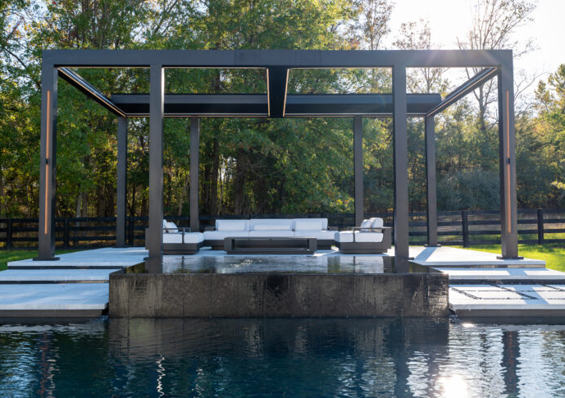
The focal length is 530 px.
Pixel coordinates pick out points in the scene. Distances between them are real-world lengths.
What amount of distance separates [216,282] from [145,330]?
3.27ft

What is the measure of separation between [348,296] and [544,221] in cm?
1147

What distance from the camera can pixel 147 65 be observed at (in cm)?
855

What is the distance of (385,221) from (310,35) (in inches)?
307

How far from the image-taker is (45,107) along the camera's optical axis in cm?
898

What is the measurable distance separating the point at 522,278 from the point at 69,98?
12815mm

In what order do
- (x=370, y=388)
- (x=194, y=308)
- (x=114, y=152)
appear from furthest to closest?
(x=114, y=152), (x=194, y=308), (x=370, y=388)

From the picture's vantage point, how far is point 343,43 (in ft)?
69.7

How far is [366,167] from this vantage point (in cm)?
2091

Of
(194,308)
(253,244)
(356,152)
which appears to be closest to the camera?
(194,308)

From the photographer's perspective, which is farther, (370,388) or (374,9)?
(374,9)

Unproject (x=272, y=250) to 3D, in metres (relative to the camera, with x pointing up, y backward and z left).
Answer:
(-1.03, -10.55, 0.20)

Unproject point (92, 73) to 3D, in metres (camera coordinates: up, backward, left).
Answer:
(3.94, -16.56, 5.97)

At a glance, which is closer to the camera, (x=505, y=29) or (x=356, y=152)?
(x=356, y=152)

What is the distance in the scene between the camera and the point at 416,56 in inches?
335

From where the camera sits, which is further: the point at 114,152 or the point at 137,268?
the point at 114,152

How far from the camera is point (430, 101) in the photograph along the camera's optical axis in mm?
11710

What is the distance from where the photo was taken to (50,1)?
19.3m

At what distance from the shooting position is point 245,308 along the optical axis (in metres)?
6.12

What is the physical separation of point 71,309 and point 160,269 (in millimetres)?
1161

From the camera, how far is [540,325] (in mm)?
5586

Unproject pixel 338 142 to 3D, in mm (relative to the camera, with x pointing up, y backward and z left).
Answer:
(1862, -17355, -1835)

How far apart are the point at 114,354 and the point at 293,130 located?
41.3 feet
